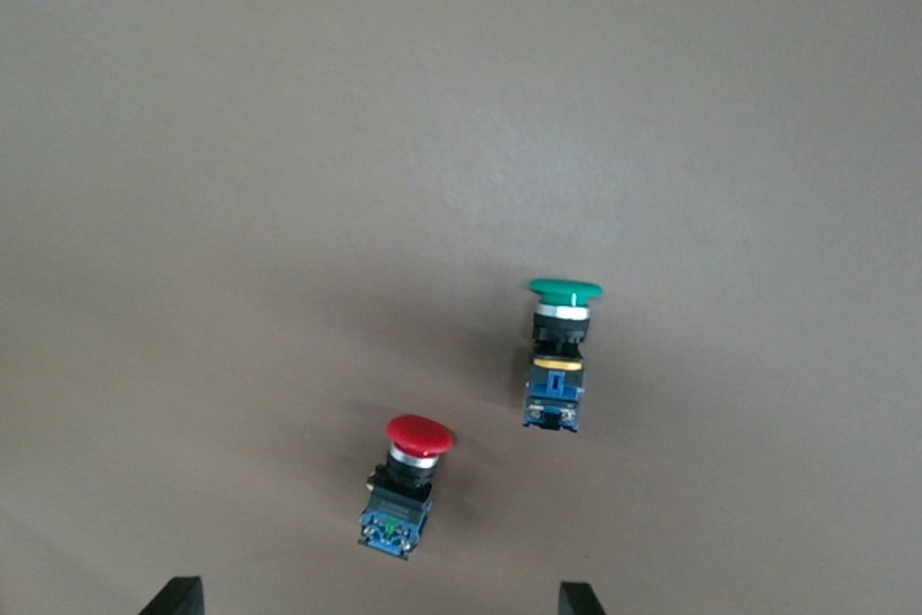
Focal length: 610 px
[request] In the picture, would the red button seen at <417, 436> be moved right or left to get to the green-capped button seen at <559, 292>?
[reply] right
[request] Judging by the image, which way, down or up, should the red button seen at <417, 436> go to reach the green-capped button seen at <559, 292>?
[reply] up
